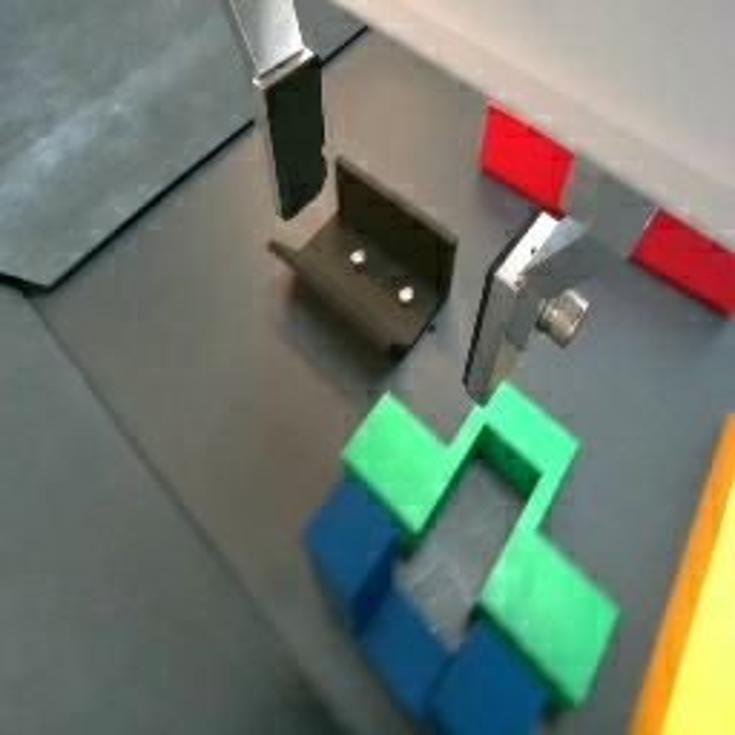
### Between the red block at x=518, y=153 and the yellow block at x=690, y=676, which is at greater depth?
The red block is farther.

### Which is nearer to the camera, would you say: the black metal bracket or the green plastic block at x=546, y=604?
I'd say the green plastic block.

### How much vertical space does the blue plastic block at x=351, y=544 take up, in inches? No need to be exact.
It stands 4 inches high.

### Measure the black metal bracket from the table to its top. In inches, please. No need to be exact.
Its top is 2 inches up.

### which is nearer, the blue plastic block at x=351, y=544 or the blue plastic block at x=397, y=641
I'd say the blue plastic block at x=351, y=544.

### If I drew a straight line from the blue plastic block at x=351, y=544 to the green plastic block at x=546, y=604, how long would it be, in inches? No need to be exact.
Roughly 5 inches in a straight line.

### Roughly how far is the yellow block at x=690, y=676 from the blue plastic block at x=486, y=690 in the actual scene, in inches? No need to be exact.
My estimate is 5 inches.

